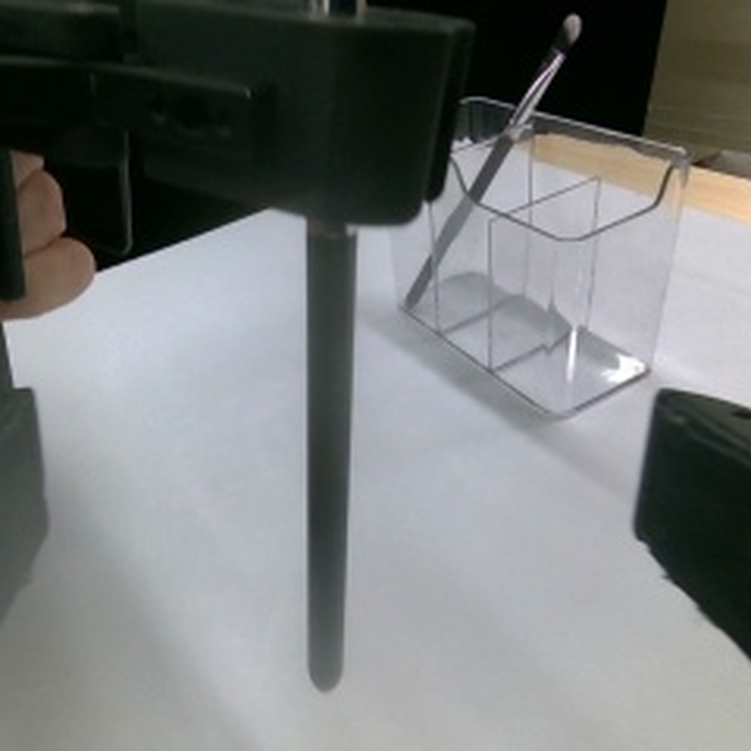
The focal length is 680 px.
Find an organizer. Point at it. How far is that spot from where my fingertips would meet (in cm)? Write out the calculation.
Where the fingertips would meet: pixel (334, 414), depth ≈ 11.2 cm
Organizer: pixel (533, 258), depth ≈ 25.8 cm
Ahead = object depth - fingertip depth = 25.8 - 11.2 = 14.6 cm
Right of the fingertips ≈ 8.7 cm
Down from the fingertips ≈ -5.1 cm
Distance = sqrt(ahead^2 + right^2 + down^2) = sqrt(14.6^2 + 8.7^2 + (-5.1)^2) = 17.7 cm
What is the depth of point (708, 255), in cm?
36.8
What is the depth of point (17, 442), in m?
0.084
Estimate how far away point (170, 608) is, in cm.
25.1
